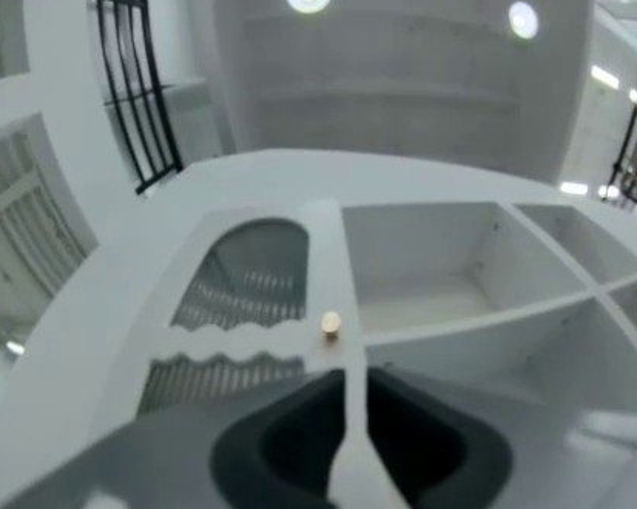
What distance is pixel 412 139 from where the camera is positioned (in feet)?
12.283

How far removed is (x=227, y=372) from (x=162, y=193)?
178.9 cm

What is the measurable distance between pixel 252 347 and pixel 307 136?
13.983 ft

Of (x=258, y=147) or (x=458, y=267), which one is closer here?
(x=458, y=267)

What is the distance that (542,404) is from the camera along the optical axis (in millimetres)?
286

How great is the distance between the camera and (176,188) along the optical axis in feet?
5.161

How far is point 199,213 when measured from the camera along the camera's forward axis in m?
1.143

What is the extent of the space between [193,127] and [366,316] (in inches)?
156.86

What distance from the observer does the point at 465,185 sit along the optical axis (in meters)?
1.117

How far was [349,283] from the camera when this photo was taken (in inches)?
11.55

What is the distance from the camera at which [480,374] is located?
328 mm

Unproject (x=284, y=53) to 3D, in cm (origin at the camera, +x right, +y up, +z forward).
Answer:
(-64.0, 316.1, 302.7)

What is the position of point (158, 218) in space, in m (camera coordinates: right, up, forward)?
(-0.898, 0.198, 1.195)

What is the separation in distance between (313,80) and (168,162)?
2.678 meters

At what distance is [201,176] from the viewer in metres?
1.728

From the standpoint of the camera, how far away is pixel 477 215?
0.481 meters

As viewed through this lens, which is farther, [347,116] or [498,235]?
[347,116]

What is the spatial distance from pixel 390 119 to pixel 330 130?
1.071 metres

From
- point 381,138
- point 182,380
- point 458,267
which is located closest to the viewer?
point 182,380

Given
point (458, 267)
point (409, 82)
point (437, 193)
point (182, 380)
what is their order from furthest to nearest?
point (409, 82)
point (437, 193)
point (458, 267)
point (182, 380)

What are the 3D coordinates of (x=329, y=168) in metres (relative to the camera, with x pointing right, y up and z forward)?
(0.062, 0.567, 1.486)

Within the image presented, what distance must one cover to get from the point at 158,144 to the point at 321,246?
2345 millimetres
